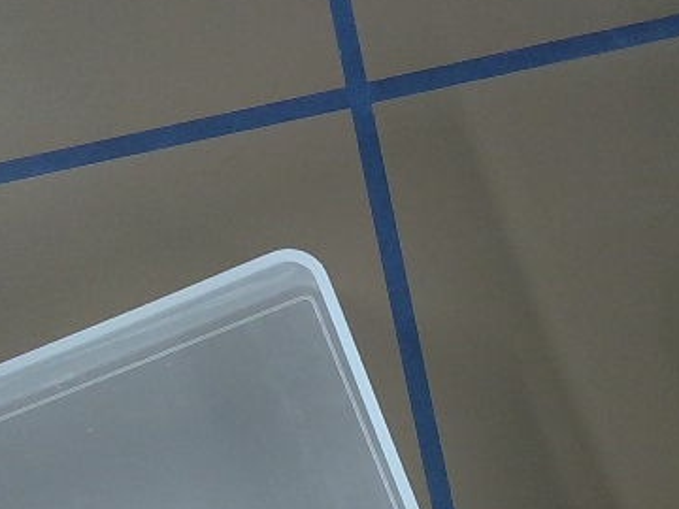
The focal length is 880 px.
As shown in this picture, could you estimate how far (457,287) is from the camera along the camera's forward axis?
0.402 meters

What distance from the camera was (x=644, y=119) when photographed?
1.316ft

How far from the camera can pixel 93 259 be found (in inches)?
16.12

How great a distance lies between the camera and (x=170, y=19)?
413 mm

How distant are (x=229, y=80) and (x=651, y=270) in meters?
0.212

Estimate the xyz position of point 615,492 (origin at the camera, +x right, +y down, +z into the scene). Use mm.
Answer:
(125, 108, 395)

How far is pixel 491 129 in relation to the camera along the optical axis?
1.327 ft

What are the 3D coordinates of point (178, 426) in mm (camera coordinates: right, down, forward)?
(-75, 80, 404)

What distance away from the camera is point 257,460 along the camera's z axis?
0.402 m

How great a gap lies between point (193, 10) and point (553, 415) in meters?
0.250

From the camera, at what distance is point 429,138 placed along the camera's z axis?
406mm

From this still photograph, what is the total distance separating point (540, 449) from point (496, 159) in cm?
13.4

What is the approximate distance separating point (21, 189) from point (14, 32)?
7.4 centimetres

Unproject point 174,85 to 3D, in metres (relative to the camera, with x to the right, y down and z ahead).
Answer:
(-0.077, -0.078, 0.411)

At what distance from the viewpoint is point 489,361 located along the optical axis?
0.400 meters

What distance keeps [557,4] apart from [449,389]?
182mm

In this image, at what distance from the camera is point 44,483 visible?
1.330 feet

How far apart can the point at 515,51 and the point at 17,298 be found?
0.258 metres
